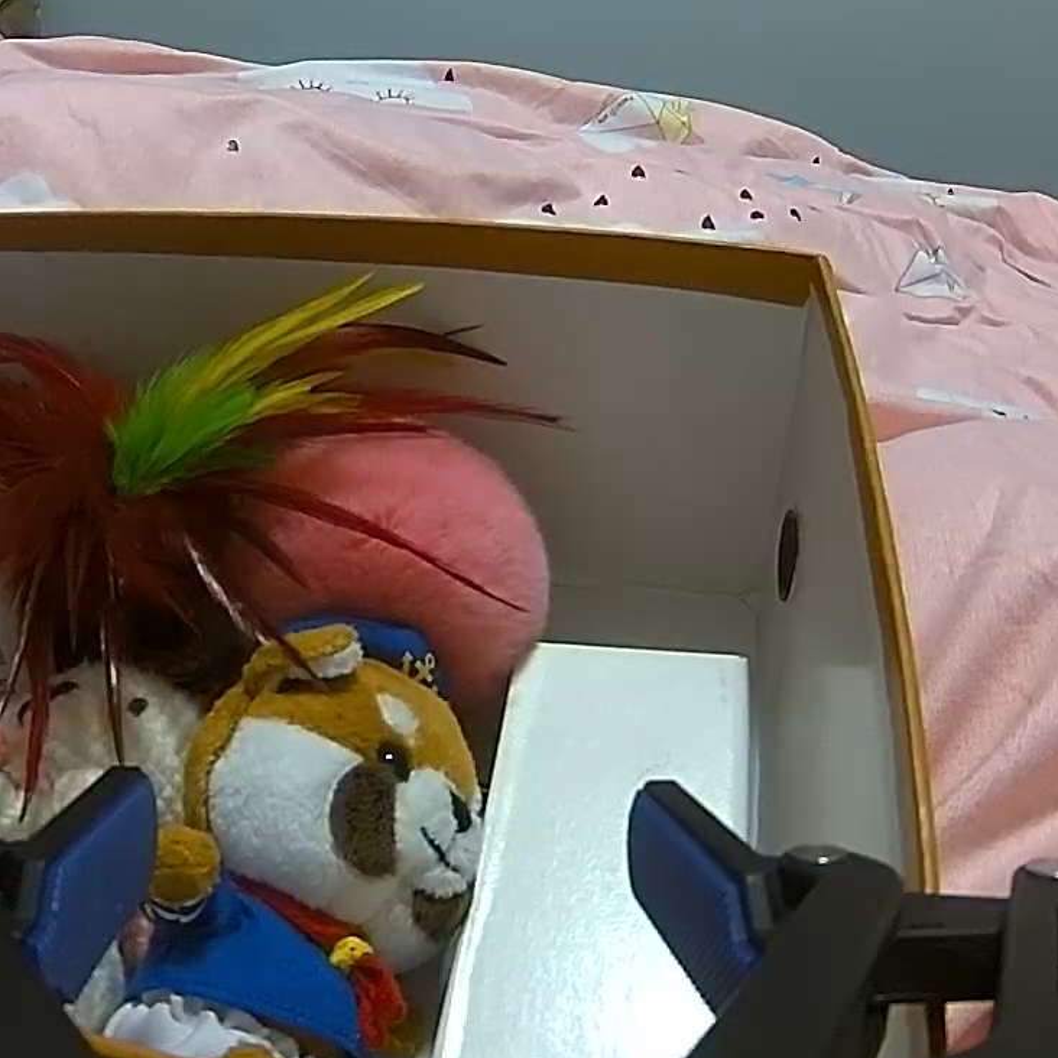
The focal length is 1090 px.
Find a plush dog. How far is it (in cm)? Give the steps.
Location: (359, 814)
Opposite edges: (183, 790), (471, 883)
Size in pixels = sqrt((471 - 183)**2 + (883 - 790)**2) = 303 px
True size ~ 5.9 cm
Depth = focal length * true size / size in pixels = 1090 * 5.9 / 303 = 21.2 cm
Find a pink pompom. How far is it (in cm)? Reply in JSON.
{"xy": [424, 528], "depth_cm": 25.0}
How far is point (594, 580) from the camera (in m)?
0.323
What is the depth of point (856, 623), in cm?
17.7
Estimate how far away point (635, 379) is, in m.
0.282
